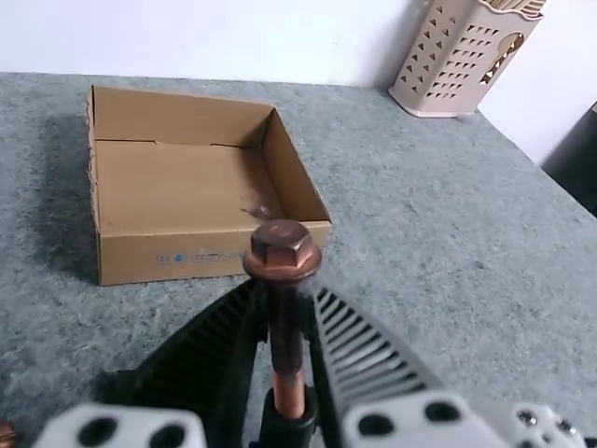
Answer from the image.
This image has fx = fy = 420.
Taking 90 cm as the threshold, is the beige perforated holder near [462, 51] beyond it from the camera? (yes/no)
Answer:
No
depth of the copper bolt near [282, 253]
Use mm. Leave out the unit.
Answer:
111
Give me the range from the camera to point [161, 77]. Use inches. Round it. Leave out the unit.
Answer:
18
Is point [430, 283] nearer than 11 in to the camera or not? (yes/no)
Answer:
No
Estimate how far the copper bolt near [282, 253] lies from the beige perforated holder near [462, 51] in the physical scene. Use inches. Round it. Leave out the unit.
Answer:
21
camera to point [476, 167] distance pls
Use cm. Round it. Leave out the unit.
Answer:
58
